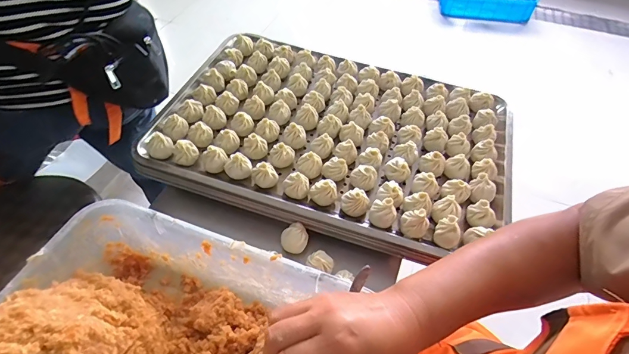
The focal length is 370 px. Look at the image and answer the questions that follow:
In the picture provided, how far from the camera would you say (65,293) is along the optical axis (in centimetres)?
36.7

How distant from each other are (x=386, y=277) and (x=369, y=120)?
0.876 feet

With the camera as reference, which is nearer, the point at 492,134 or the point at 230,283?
the point at 230,283

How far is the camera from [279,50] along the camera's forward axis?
0.75 metres

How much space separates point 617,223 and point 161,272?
507mm

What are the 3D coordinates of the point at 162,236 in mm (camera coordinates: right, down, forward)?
(-185, 72, 447)

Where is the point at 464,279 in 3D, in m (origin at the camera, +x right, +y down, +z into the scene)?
(0.121, 0.083, 0.296)

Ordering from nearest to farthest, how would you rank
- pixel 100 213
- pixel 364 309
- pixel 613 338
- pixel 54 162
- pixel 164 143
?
pixel 613 338 → pixel 364 309 → pixel 100 213 → pixel 164 143 → pixel 54 162

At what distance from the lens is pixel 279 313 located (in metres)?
0.27

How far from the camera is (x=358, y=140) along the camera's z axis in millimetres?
622

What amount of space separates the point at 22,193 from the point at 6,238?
11.0cm

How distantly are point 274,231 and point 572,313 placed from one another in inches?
15.76

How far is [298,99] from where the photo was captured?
2.304 feet

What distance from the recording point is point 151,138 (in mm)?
584

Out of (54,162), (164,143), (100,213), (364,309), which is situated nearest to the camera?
(364,309)

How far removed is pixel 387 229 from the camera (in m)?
0.52

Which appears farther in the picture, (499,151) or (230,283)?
(499,151)

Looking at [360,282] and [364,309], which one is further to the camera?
[360,282]

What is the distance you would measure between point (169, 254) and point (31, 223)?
42.7 cm

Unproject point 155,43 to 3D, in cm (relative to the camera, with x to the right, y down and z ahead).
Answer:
(-29.6, -24.7, 68.2)

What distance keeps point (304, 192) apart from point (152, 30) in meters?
0.43

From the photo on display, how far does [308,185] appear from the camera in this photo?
547mm

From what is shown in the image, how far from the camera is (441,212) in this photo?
512 mm
